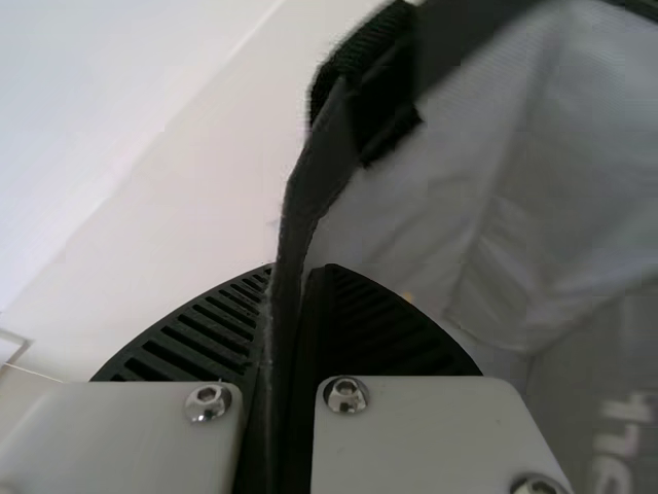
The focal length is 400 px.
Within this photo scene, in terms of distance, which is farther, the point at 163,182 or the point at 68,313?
the point at 68,313

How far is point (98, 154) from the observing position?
397mm

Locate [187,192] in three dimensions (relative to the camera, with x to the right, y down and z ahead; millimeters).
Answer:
(-155, -52, 439)

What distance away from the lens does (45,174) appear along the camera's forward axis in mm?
399

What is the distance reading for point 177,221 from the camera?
0.460 m

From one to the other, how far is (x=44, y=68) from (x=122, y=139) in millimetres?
81

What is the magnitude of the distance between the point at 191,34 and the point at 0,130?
199 millimetres

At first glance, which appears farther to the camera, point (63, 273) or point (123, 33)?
point (63, 273)

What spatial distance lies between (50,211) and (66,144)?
8.6cm

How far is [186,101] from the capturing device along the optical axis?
0.374 m

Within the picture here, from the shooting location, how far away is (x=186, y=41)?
348mm

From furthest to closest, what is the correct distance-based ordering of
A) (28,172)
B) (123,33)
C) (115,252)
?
(115,252), (28,172), (123,33)

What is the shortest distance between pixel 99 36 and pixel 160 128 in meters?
0.088

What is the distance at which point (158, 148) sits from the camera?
40.3 cm

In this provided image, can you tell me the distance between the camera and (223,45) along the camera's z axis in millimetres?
352

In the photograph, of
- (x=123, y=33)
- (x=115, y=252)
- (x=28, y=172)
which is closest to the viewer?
(x=123, y=33)

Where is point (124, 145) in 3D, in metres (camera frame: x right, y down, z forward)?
(-0.203, -0.094, 0.395)

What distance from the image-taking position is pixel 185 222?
461 mm

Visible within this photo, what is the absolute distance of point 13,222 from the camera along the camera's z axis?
425mm

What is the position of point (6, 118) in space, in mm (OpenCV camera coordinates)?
(-291, -110, 358)

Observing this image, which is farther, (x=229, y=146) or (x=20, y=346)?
(x=20, y=346)

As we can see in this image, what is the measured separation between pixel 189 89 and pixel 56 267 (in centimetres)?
27.9
